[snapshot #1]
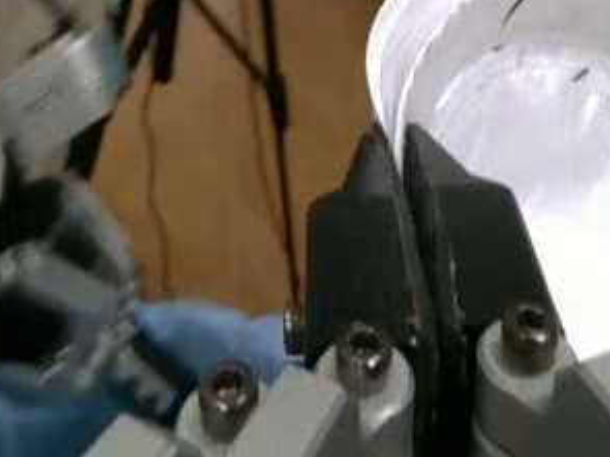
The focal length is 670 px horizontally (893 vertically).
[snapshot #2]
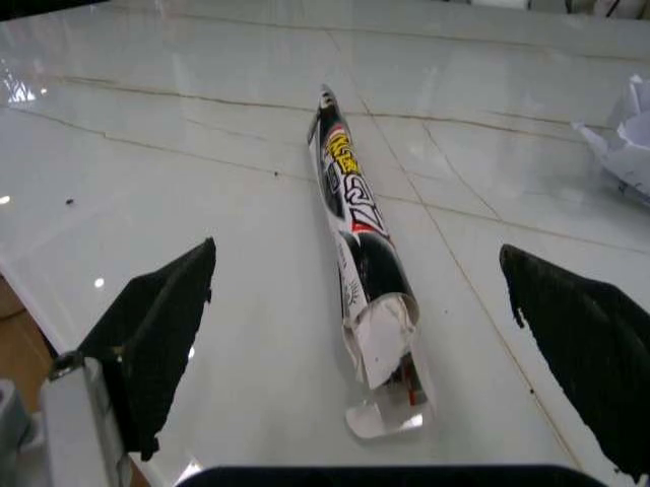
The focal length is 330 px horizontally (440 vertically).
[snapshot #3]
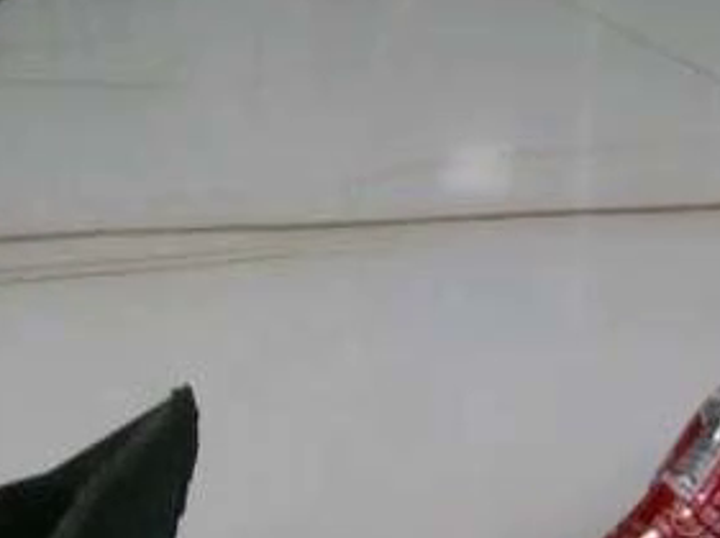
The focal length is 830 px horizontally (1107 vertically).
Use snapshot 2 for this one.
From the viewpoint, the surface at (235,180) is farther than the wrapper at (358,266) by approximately 11 centimeters.
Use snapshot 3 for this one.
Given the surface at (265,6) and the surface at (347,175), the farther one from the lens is the surface at (265,6).
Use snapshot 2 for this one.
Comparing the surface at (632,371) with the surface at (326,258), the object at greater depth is the surface at (326,258).
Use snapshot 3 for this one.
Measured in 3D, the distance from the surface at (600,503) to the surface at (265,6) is 43 centimeters.
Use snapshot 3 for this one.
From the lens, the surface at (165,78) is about 55 centimeters away.
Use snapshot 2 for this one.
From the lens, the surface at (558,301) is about 9 centimeters away.
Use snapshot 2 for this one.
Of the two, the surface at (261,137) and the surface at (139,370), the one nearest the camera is the surface at (139,370).
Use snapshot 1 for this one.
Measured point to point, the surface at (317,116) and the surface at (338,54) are 30 centimeters apart.
